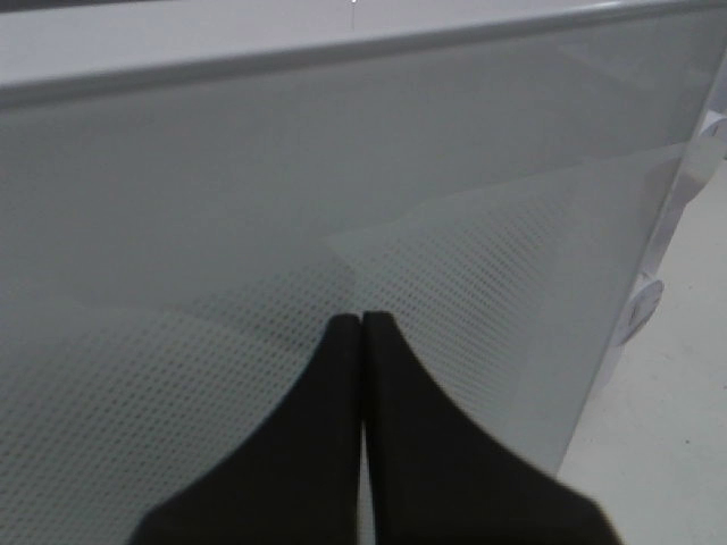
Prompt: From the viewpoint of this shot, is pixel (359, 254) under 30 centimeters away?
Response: Yes.

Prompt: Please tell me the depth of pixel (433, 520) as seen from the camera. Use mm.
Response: Looks like 55 millimeters.

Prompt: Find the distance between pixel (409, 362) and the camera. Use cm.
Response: That's 9.5 centimeters.

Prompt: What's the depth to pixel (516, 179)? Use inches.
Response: Estimated at 5.3 inches.

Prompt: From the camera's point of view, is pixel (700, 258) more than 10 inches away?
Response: Yes.

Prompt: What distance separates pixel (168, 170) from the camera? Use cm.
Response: 9.3 centimeters, roughly.

